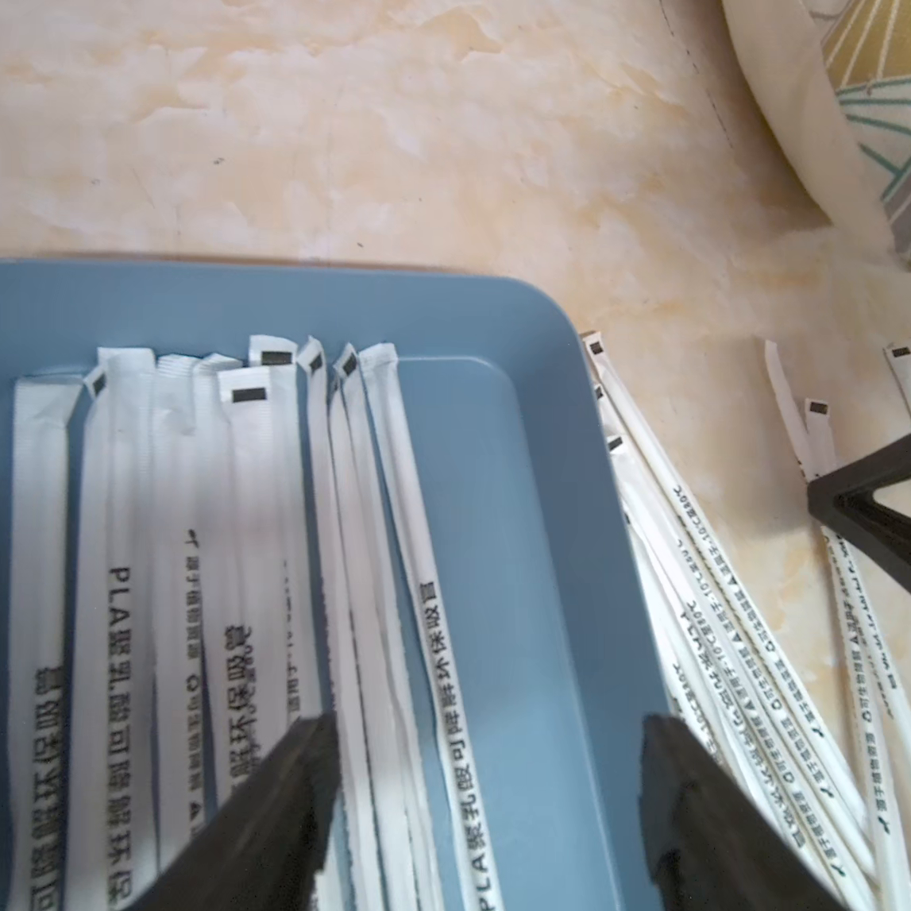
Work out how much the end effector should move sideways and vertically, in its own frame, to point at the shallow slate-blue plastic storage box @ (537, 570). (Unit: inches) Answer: It's 0.8in to the right and 1.5in down.
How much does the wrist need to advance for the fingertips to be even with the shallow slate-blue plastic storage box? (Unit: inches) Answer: 3.6in along the approach axis.
